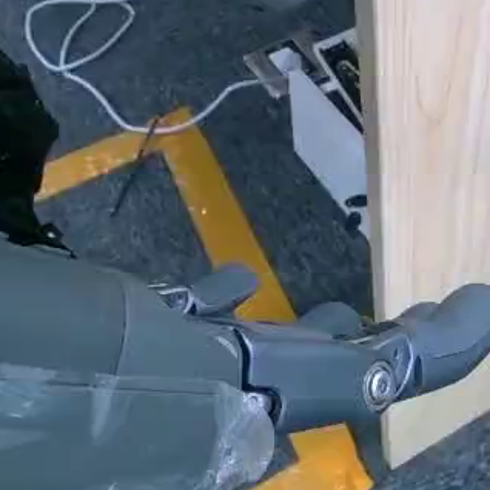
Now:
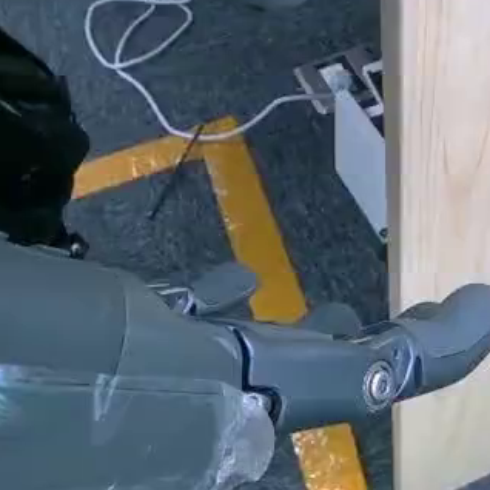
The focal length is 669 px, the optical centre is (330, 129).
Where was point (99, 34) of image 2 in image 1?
[40, 38]
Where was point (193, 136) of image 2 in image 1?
[148, 130]
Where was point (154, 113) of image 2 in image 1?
[106, 111]
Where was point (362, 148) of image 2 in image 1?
[321, 123]
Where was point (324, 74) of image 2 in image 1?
[274, 58]
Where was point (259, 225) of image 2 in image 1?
[224, 211]
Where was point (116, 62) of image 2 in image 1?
[61, 64]
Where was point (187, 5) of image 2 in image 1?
[128, 3]
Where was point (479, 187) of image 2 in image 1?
[450, 117]
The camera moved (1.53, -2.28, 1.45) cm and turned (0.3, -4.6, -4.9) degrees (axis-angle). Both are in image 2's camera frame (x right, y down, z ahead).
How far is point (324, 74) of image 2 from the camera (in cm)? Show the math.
Same point in image 1: (274, 58)
Lens distortion: small
Corrected for the turn = (274, 58) rotated by (-0.3, 4.6, 4.9) degrees = (334, 60)
Parallax in y = 60 - 74 = -14 px
Pixels from centre = 60 - 129 = -69 px
Depth = (focal length · move down - pixels from centre · move ahead) / parallax = (669 · (-2.28) - (-69) · 1.45) / (-14) = (-1525.32 - (-100.05)) / (-14) = -1425.27 / (-14) = 101.8 cm
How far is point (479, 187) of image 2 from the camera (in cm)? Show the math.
Same point in image 1: (450, 117)
Lens distortion: small
Corrected for the turn = (450, 117) rotated by (-0.3, 4.6, 4.9) degrees = (507, 133)
Parallax in y = 133 - 187 = -54 px
Pixels from centre = 133 - 129 = 4 px
Depth = (focal length · move down - pixels from centre · move ahead) / parallax = (669 · (-2.28) - 4 · 1.45) / (-54) = (-1525.32 - 5.8) / (-54) = -1531.12 / (-54) = 28.4 cm
